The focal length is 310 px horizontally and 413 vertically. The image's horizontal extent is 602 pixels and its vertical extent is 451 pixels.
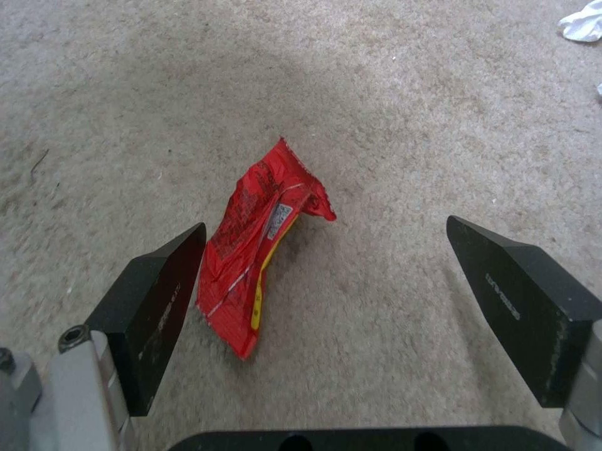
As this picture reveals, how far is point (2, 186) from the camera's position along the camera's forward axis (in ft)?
0.486

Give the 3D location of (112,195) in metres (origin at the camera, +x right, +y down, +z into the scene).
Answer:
(-0.094, -0.011, 0.150)

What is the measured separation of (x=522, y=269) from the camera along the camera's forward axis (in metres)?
0.087

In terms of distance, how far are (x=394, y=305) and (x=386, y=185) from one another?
5.2 cm

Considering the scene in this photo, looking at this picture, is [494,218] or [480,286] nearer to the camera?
[480,286]

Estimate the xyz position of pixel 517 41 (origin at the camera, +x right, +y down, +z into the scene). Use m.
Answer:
(0.170, -0.110, 0.239)

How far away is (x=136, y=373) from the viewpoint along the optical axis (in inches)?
3.09

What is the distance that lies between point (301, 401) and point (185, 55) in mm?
179

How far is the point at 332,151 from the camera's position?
6.75 inches

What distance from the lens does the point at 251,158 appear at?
0.545ft

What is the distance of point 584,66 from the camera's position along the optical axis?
0.749 ft

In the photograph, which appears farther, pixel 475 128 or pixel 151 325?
pixel 475 128

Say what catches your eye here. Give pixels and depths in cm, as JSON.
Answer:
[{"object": "red wrapper", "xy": [259, 240], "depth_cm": 12.6}]

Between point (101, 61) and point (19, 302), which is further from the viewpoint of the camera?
point (101, 61)

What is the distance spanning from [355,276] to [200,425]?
0.251 ft

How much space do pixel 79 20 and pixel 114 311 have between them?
0.693ft

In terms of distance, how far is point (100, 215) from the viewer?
0.475 feet

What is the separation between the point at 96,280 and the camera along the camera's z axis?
13.0 cm
